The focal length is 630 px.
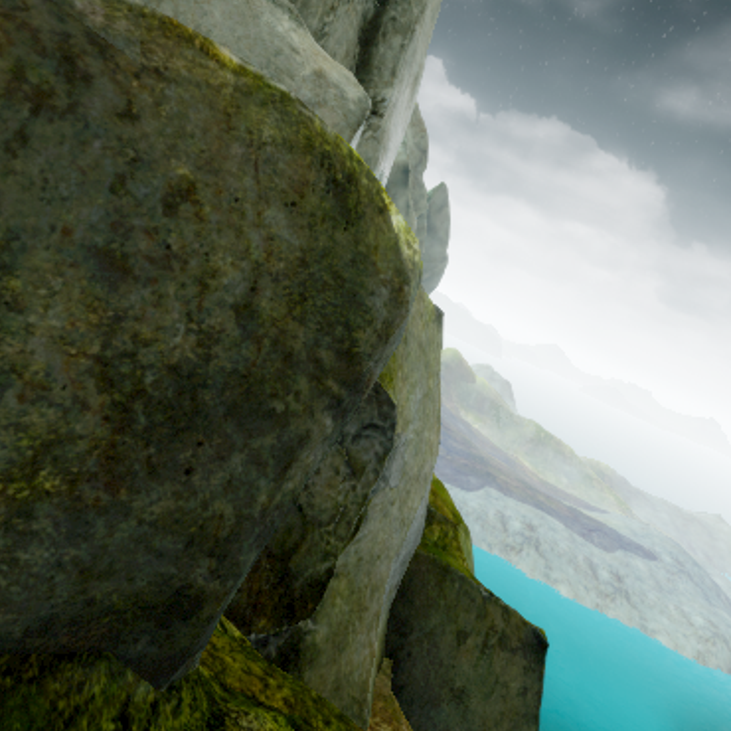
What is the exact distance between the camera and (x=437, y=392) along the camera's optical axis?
12243mm

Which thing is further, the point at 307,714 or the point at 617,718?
the point at 617,718

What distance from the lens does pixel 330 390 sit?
1.28 metres

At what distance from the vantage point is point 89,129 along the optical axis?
92 cm

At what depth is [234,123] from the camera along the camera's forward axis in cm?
107

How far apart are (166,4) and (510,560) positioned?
51.4 m

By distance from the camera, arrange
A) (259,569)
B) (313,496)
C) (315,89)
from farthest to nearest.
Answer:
(313,496), (259,569), (315,89)

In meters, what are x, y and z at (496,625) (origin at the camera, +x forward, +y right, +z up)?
(12.84, 2.41, -4.84)

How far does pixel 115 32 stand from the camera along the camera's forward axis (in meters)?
0.92

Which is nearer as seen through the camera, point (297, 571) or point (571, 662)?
point (297, 571)

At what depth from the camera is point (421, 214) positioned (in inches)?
2575

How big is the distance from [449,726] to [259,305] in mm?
12672

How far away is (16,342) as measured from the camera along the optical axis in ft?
2.94

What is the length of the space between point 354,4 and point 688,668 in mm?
52795

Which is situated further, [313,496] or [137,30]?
[313,496]

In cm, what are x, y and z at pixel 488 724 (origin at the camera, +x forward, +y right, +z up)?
(1242, 215, -640)

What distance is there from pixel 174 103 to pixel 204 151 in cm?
9

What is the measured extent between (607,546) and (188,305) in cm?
6252

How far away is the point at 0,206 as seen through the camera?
2.81 feet

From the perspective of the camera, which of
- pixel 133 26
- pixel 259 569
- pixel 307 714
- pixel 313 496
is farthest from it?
pixel 313 496

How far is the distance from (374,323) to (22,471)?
2.37 feet

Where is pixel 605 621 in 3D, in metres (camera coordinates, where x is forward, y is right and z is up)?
(50.07, 17.15, -18.28)

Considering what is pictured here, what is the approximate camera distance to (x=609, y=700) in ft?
137
